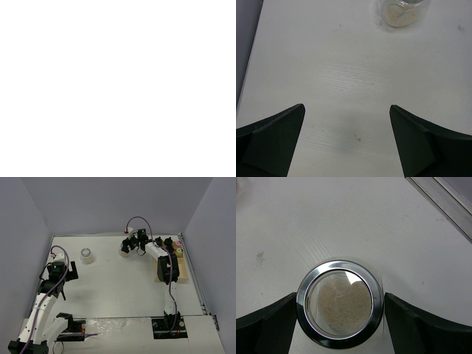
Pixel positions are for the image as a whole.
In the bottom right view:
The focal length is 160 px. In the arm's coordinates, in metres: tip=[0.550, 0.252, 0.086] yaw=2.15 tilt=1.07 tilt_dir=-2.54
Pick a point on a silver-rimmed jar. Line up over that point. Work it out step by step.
Silver-rimmed jar: at (339, 304)
Spot straight below the gripper: (344, 299)
Offset right in the image ≈ -0.007 m
Offset up in the image ≈ -0.006 m
Image right, in the arm's axes = (cos(yaw), sin(yaw)) = (cos(2.15), sin(2.15)) = (-0.547, 0.837)
Image up, in the arm's axes = (-sin(yaw), cos(yaw)) = (-0.837, -0.547)
Move = offset right × image right + offset up × image up = -0.007 × (-0.547, 0.837) + (-0.006) × (-0.837, -0.547) = (0.009, -0.003) m
New position = tip + move = (0.550, 0.252) + (0.009, -0.003) = (0.559, 0.249) m
Distance to move = √(0.009² + (-0.003)²) = 0.009 m
Lined up before moving (within 0.02 m)? 0.009 < 0.02, so yes
